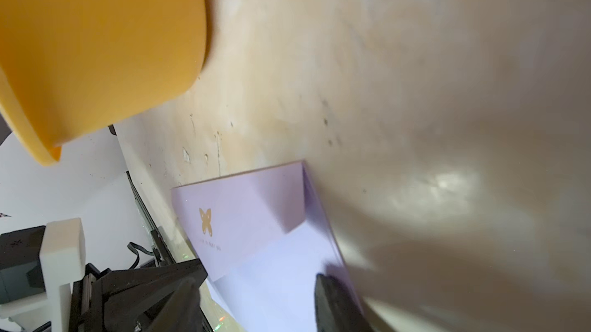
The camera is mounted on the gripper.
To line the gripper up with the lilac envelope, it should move 0.3 centimetres to the left and 0.1 centimetres up.
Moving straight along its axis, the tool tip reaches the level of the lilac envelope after 3.3 centimetres.
